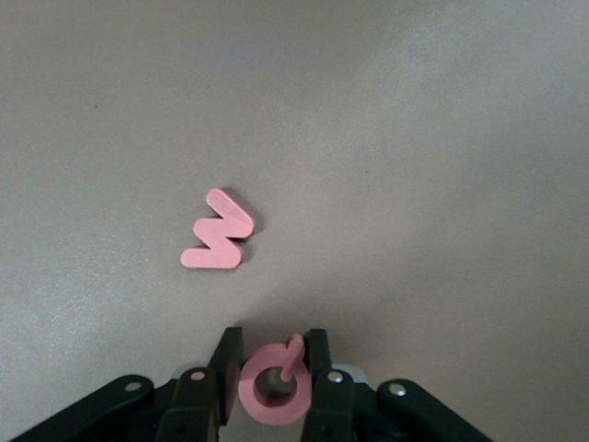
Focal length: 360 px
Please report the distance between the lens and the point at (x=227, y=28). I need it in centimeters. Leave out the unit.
16
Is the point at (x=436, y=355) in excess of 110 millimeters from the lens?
Yes.
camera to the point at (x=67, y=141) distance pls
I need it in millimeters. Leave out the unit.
157
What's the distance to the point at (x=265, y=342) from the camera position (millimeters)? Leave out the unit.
158
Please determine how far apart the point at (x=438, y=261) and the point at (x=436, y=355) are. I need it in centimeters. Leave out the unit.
4
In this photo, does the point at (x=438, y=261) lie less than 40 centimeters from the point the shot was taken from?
Yes.
